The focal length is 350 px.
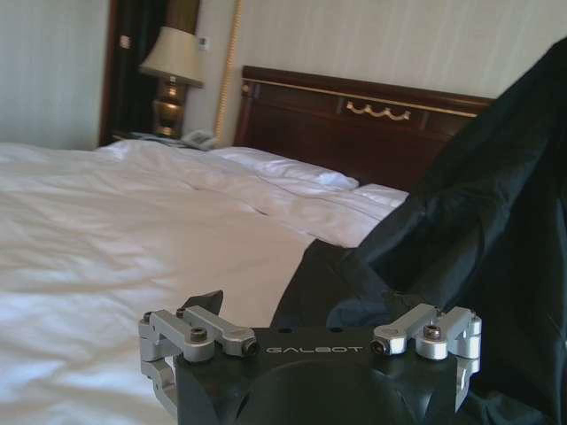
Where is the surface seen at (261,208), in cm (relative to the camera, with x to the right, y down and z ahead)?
(-7.3, -2.6, 108.1)

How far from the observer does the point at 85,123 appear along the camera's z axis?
3339 mm

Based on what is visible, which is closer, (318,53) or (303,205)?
(303,205)

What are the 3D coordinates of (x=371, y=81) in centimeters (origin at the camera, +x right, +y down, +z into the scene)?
(48.4, -76.6, 195.6)

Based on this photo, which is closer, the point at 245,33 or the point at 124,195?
the point at 124,195

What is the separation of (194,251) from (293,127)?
1.663 m

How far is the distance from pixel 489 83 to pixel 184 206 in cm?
156.7

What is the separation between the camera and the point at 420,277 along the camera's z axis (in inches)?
13.52

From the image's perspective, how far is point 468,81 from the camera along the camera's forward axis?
1.707m

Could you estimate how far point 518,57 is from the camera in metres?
1.591

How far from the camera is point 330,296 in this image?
1.040 ft

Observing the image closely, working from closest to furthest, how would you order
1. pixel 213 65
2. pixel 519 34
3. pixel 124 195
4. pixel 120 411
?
pixel 120 411
pixel 124 195
pixel 519 34
pixel 213 65

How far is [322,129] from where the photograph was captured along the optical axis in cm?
210.2

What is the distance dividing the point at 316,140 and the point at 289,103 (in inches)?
12.16

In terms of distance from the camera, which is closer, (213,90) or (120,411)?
(120,411)

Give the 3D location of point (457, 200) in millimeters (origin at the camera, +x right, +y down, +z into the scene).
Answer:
(170, -16, 344)

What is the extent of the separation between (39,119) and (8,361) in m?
3.418

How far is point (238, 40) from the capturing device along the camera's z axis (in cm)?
241.7

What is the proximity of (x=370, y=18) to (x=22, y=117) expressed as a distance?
9.422 ft

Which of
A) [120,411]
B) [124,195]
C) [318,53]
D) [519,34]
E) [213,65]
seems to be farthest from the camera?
[213,65]

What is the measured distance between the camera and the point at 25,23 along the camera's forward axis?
273.3 cm

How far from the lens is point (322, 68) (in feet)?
6.918

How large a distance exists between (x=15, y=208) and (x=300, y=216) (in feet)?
2.210
